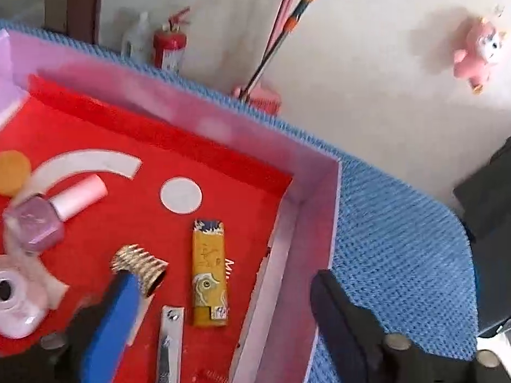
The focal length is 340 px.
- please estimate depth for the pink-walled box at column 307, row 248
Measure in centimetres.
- approximately 21.7 cm
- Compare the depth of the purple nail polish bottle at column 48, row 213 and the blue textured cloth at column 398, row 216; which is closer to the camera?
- the purple nail polish bottle
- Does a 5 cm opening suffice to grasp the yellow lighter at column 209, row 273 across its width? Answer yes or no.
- yes
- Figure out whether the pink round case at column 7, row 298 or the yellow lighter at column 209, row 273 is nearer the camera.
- the pink round case
